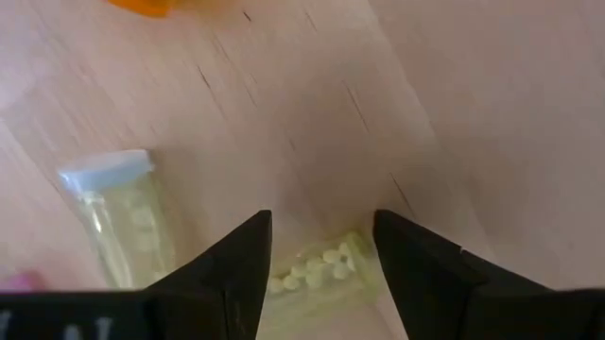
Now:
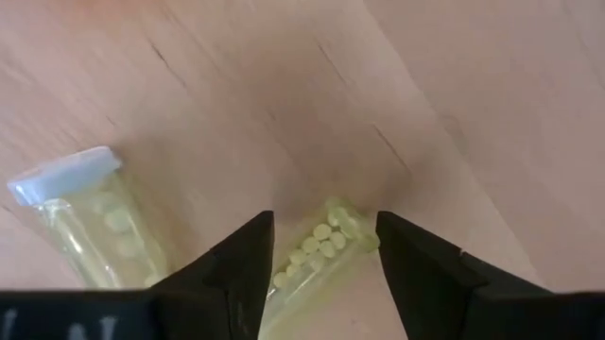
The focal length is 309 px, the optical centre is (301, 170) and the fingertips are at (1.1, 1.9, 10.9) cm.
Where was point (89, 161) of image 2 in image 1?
[125, 162]
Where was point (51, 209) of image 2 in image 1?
[87, 200]
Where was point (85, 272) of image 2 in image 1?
[105, 261]
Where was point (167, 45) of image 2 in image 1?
[212, 73]
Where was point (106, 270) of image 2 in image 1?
[122, 262]
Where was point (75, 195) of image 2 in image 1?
[110, 190]
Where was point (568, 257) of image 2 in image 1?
out of view
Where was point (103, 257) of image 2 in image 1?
[122, 249]
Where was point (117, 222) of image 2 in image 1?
[140, 219]
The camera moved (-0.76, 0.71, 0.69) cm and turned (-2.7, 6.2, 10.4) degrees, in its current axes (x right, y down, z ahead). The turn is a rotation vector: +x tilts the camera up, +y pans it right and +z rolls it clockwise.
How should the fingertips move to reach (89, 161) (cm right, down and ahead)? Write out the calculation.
Match in image 1: (125, 162)
Lens distortion: small
Without the rotation = (125, 162) rotated by (2.7, -6.2, -10.4) degrees = (78, 184)
Parallax in y = 184 - 161 = 23 px
Pixels from centre = 184 - 170 = 14 px
Depth = (focal length · move down - pixels from centre · move ahead) / parallax = (309 · 0.71 - 14 · 0.69) / 23 = (219.39 - 9.66) / 23 = 209.73 / 23 = 9.1 cm
Right of the camera = (x - centre x) · depth / focal length = (89 - 301) · 9.1 / 309 = -6.2 cm
Down from the camera = (y - centre y) · depth / focal length = (161 - 170) · 9.1 / 309 = -0.3 cm
From the fingertips = (right, down, depth) - fingertips = (-6.2, -0.3, 9.1) - (1.1, 1.9, 10.9) = (-7.3, -2.2, -1.8) cm
If I closed now, would that point be between the fingertips? no
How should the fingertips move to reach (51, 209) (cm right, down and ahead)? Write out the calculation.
Match in image 1: (87, 200)
Lens distortion: small, but there's too little parallax to triangulate reliably
Estimated depth ≈ 9.1 cm
Right of the camera = (x - centre x) · depth / focal length = (51 - 301) · 9.1 / 309 = -7.4 cm
Down from the camera = (y - centre y) · depth / focal length = (209 - 170) · 9.1 / 309 = 1.1 cm
From the fingertips = (right, down, depth) - fingertips = (-7.4, 1.1, 9.1) - (1.1, 1.9, 10.9) = (-8.5, -0.8, -1.8) cm
If I closed now, would that point be between the fingertips? no
